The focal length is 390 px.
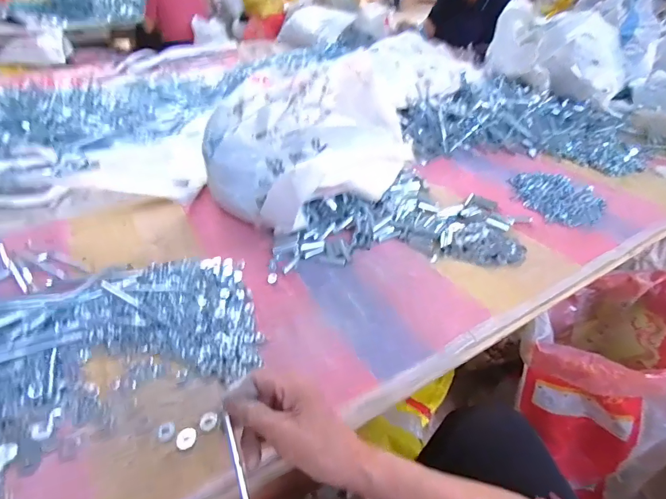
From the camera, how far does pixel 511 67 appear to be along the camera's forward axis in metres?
1.107

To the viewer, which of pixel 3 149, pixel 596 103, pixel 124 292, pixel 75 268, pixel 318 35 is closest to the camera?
pixel 124 292

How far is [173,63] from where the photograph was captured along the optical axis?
6.434 feet

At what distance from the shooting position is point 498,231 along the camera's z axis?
0.686m

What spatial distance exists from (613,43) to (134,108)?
141.4 centimetres

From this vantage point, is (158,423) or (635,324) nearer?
(158,423)

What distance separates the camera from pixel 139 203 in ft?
2.605

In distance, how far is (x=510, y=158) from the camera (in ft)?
3.067

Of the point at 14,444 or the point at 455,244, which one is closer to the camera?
the point at 14,444

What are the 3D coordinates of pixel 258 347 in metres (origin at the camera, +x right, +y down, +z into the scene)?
(-0.095, 0.125, 0.493)

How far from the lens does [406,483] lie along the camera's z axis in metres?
0.312

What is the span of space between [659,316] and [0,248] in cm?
118.7

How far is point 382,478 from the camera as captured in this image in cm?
31.0

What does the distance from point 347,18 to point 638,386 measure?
7.022ft

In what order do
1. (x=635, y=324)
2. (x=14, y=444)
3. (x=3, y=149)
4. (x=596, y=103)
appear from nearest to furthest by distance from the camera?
(x=14, y=444)
(x=635, y=324)
(x=3, y=149)
(x=596, y=103)

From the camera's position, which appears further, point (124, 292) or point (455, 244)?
point (455, 244)

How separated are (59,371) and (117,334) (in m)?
0.072

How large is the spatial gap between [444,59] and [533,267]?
752 mm

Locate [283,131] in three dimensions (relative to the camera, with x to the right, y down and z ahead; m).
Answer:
(-0.092, -0.221, 0.726)

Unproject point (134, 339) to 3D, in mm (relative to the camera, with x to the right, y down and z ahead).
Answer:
(-259, 117, 506)

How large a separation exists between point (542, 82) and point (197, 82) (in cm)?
125.6

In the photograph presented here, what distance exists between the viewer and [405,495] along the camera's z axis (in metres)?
0.307

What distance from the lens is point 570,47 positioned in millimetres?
1050
